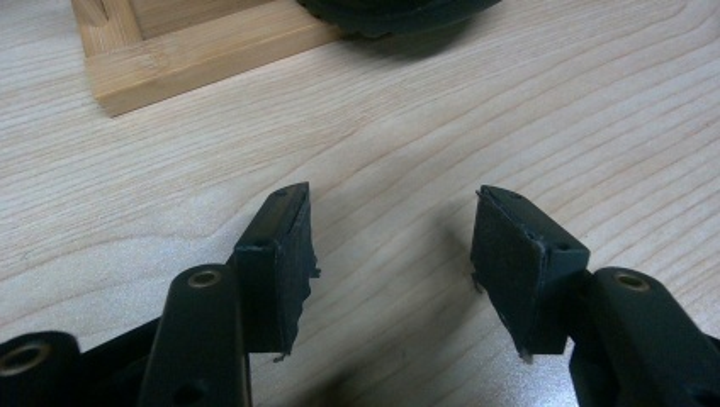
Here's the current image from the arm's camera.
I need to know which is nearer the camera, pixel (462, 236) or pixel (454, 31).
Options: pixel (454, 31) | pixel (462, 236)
pixel (462, 236)
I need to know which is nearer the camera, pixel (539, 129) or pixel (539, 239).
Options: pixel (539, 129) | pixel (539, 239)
pixel (539, 239)
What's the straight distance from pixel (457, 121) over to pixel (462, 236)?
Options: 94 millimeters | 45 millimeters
45 millimeters
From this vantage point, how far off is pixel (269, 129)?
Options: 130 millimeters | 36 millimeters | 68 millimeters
130 millimeters
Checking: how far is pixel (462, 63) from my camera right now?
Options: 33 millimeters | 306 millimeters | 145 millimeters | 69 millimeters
145 millimeters
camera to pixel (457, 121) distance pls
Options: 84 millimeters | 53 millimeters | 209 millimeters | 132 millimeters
132 millimeters
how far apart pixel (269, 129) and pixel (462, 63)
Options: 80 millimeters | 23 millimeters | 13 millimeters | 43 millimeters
80 millimeters
